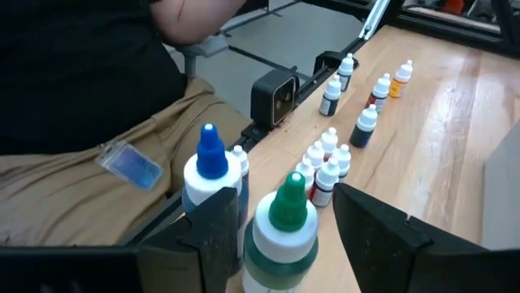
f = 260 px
Q: After the wrist spins the camera 360 degrees about its viewing axis, where does the white cap located at (382, 86) appear, left or right?
A: right
Q: Would lifting the white cap located at (382, 86) straight up in the picture leave it on the left side of the image?
A: no
Q: Suppose the image is rotated 180 degrees. Which of the blue-capped bottle located at (212, 167) or the white cap located at (382, 86) would end up nearer the bottom edge?
A: the white cap
Q: Suppose we store range-from-camera for the blue-capped bottle located at (212, 167) and the white cap located at (382, 86). Which gets the minimum of the two ranges, the white cap located at (382, 86) or the blue-capped bottle located at (212, 167)?
A: the blue-capped bottle
